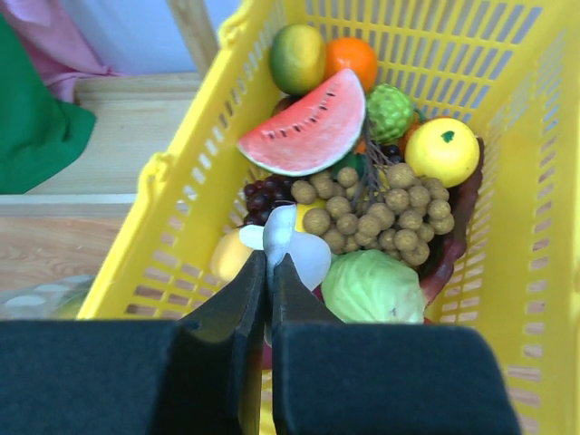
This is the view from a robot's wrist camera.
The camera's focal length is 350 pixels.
Which of the pale yellow round fruit at (441, 151) or the green cabbage survives longer if the picture is cropped upward from its bottom?
The pale yellow round fruit.

Suppose the photo is turned upside down. Does the pale yellow round fruit at (441, 151) end up nearer the top than the green cabbage?
No.

